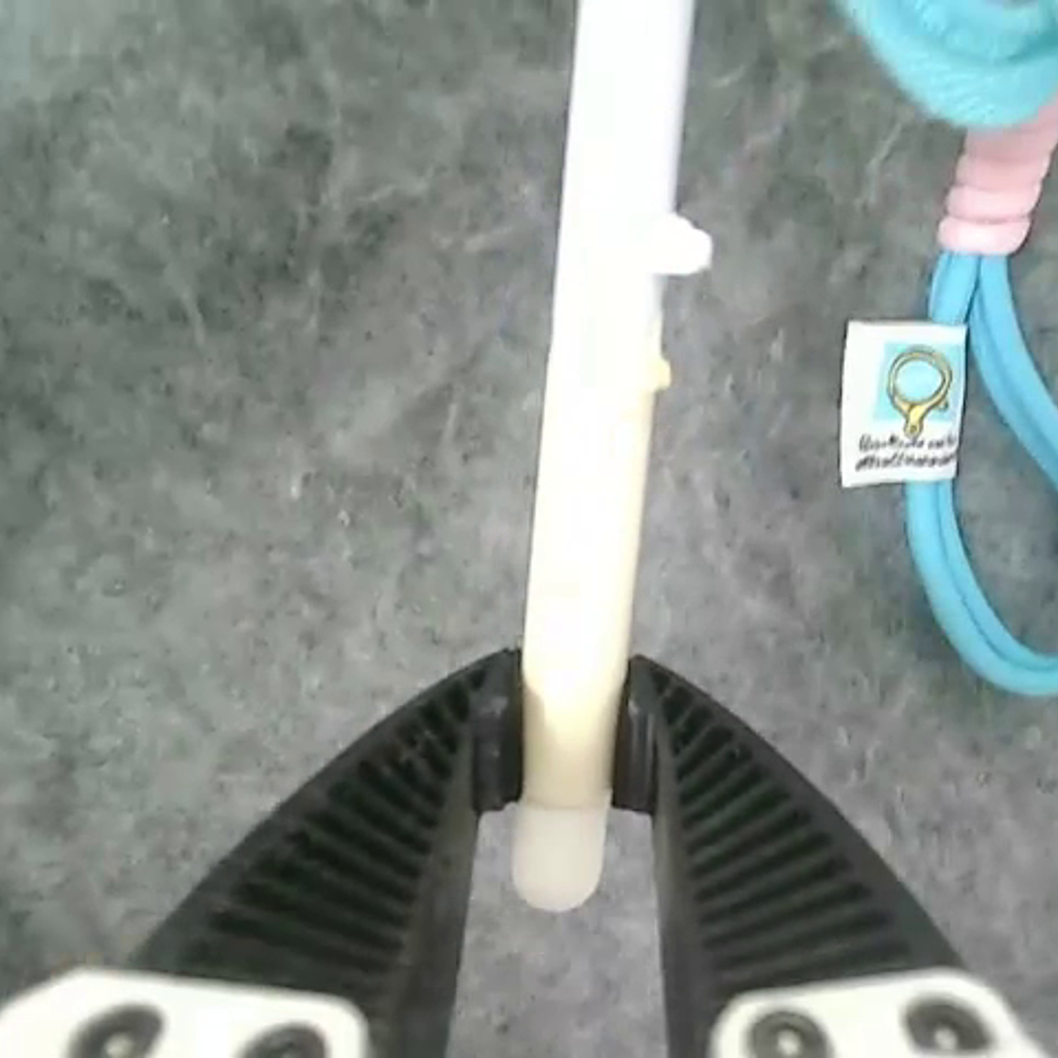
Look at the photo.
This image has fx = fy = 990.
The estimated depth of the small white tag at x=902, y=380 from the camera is 0.19 meters.
